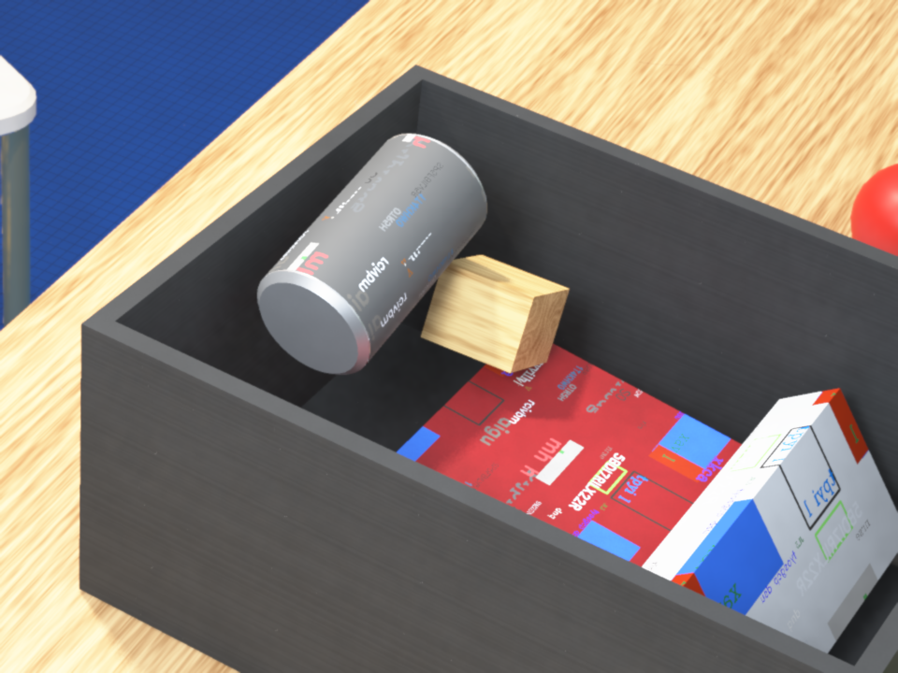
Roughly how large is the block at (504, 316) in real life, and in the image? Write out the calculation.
Real size ≈ 7.1 cm
Opposite edges: (435, 290), (554, 336)
Size in pixels = sqrt((554 - 435)^2 + (336 - 290)^2) = 128 px
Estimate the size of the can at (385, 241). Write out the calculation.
Real size ≈ 13.3 cm
Opposite edges: (287, 351), (462, 157)
Size in pixels = sqrt((462 - 287)^2 + (351 - 157)^2) = 261 px
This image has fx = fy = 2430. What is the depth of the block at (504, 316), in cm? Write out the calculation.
Depth = focal length * real size / size in pixels = 2430 * 7.1 / 128 = 134.8 cm
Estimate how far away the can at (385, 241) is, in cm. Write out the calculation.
Depth = focal length * real size / size in pixels = 2430 * 13.3 / 261 = 123.8 cm
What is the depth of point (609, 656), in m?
1.056
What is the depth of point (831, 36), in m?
1.762
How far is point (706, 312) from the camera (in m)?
1.309
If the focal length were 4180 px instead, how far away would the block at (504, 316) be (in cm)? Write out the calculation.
Depth = focal length * real size / size in pixels = 4180 * 7.1 / 128 = 231.9 cm
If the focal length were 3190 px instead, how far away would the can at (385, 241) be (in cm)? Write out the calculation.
Depth = focal length * real size / size in pixels = 3190 * 13.3 / 261 = 162.6 cm
